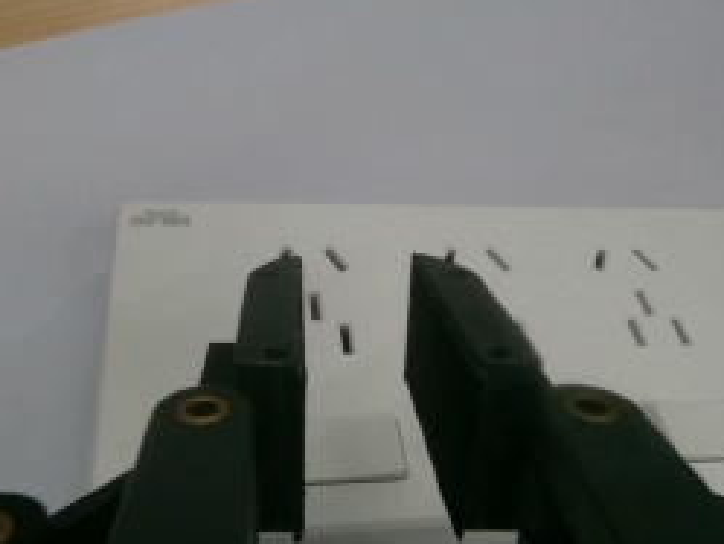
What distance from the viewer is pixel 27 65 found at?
217 mm

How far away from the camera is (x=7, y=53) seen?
218mm

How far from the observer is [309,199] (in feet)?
0.672

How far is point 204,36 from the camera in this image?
248 millimetres

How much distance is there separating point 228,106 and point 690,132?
0.614 ft

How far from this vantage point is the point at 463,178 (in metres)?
0.226

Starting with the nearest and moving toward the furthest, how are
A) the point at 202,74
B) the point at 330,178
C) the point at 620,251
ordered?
the point at 620,251 → the point at 330,178 → the point at 202,74

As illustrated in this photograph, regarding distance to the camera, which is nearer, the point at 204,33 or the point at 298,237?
the point at 298,237

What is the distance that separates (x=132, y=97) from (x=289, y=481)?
18.0 centimetres

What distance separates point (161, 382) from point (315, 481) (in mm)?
38

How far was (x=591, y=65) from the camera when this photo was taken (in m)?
0.289

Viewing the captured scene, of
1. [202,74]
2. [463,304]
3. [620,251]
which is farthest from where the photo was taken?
[202,74]

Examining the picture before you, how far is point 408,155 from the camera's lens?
0.748 feet

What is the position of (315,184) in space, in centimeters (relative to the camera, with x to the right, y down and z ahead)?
(-1.6, -2.9, 21.0)

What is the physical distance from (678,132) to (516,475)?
0.767ft

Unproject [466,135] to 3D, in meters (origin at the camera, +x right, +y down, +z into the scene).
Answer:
(0.038, -0.051, 0.241)

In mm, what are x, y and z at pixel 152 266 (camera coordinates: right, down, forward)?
(-51, -1, 147)

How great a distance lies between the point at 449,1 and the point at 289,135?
0.130 metres

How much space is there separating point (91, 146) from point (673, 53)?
26.5 centimetres

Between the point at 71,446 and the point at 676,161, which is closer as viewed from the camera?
the point at 71,446

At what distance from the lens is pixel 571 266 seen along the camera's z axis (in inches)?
6.92

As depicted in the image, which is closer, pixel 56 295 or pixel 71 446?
pixel 71 446

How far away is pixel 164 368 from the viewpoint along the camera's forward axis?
132mm
